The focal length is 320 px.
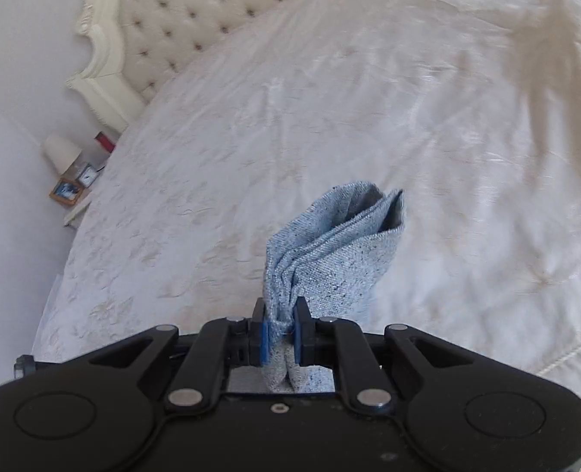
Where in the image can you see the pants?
(338, 245)

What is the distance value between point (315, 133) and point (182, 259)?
309 millimetres

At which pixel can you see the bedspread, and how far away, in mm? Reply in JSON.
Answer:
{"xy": [359, 95], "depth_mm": 539}

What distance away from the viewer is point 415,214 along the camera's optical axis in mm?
337

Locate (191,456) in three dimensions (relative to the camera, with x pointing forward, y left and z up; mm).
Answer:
(42, 16, -36)

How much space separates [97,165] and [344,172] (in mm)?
1822

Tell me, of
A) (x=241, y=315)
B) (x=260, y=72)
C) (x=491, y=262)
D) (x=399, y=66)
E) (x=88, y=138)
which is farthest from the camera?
(x=88, y=138)

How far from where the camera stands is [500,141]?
0.317m

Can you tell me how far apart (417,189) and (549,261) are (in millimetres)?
175

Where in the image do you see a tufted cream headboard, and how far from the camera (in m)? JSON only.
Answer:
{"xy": [195, 8], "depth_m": 1.178}

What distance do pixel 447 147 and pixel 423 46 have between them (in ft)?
1.015

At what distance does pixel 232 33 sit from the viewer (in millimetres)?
1219

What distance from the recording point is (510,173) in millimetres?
292

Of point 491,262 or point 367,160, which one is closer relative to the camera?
point 491,262

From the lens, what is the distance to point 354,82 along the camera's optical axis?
1.890 feet

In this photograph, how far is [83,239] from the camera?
0.912 meters

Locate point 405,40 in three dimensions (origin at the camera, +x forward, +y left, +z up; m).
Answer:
(0.563, -0.249, 0.413)

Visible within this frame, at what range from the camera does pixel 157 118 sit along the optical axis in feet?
3.860

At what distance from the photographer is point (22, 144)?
144.3 centimetres

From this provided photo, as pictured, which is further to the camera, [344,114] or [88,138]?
[88,138]
